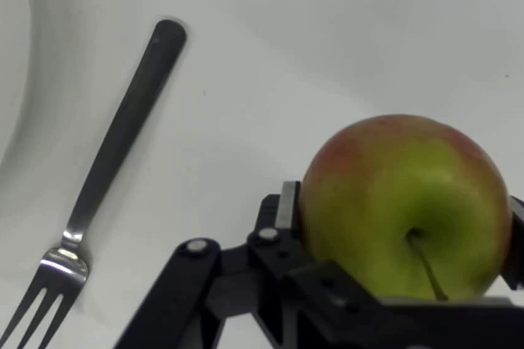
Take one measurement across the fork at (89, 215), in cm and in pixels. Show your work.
Actual size ≈ 18.8 cm
Edges: (28, 338), (183, 28)
Size in pixels = √((183 - 28)² + (338 - 28)²) = 347 px
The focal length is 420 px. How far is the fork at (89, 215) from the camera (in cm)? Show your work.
Distance = focal length × actual size / size in pixels = 420 × 18.8 / 347 = 22.8 cm
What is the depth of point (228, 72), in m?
0.211
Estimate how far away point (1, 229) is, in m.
0.220
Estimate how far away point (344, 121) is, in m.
0.218
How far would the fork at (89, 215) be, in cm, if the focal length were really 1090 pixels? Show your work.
Distance = focal length × actual size / size in pixels = 1090 × 18.8 / 347 = 59.1 cm
